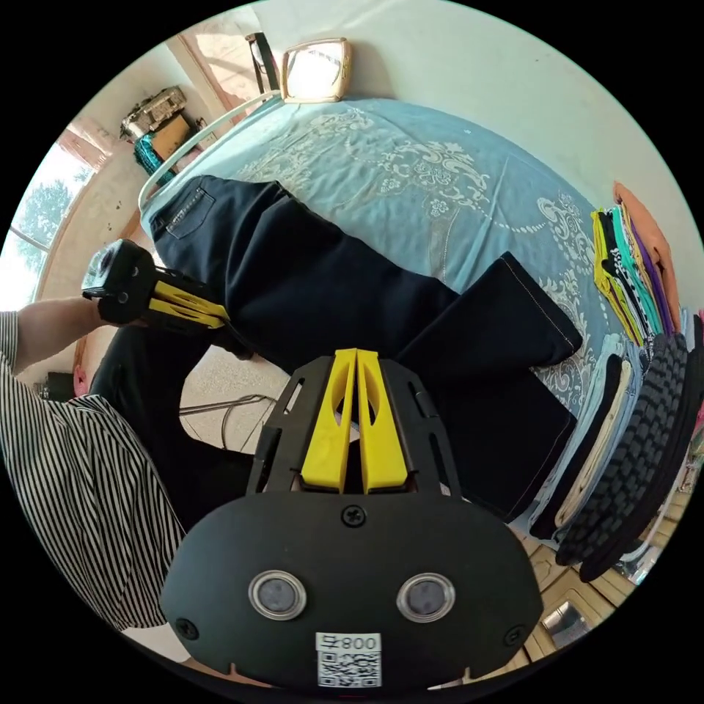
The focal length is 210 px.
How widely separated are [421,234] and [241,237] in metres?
0.33

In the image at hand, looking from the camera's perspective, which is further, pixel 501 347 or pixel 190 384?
pixel 190 384

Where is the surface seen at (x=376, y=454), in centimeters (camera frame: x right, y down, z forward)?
(0.8, 3.3, 6.6)

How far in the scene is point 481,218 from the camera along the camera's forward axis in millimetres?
302

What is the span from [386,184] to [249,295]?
1.151ft

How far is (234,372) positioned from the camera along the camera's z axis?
0.91 meters

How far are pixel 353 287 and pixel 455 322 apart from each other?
0.511 ft

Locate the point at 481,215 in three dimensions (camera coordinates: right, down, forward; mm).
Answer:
(254, -284, 303)

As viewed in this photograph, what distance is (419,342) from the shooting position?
27.1 cm

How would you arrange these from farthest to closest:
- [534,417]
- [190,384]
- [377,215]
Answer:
1. [190,384]
2. [377,215]
3. [534,417]

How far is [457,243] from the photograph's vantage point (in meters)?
0.30

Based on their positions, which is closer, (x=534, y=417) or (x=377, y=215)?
(x=534, y=417)

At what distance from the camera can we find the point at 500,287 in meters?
0.27

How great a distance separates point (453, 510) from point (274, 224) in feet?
1.29

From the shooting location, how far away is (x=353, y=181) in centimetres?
34.2

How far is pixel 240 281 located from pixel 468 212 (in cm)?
44.3

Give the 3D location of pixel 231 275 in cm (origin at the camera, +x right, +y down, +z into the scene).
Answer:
(-21.5, -14.5, 30.7)

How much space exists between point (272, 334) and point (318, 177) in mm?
382

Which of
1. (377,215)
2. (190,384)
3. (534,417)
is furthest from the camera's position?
(190,384)

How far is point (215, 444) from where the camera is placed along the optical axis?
35.15 inches

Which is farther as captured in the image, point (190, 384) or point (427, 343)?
point (190, 384)

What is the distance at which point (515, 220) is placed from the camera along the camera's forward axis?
29.3 centimetres

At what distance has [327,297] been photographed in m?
0.30
